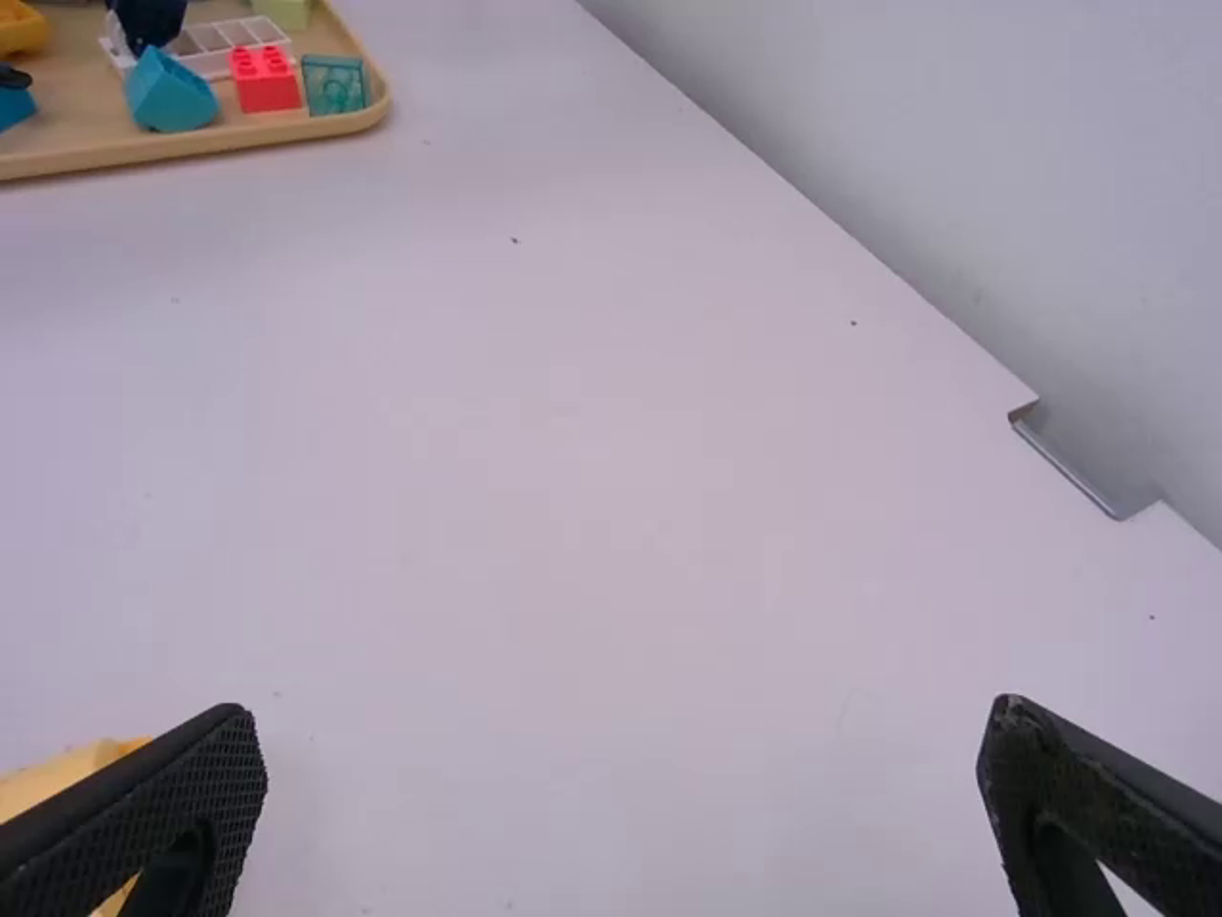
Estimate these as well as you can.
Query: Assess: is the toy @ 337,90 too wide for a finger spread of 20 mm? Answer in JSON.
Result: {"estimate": true}
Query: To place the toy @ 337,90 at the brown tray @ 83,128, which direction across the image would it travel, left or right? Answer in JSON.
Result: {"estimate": "left"}
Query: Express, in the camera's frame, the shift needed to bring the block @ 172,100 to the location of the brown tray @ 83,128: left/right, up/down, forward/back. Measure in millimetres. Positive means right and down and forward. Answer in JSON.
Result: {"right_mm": -50, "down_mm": 13, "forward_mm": 5}
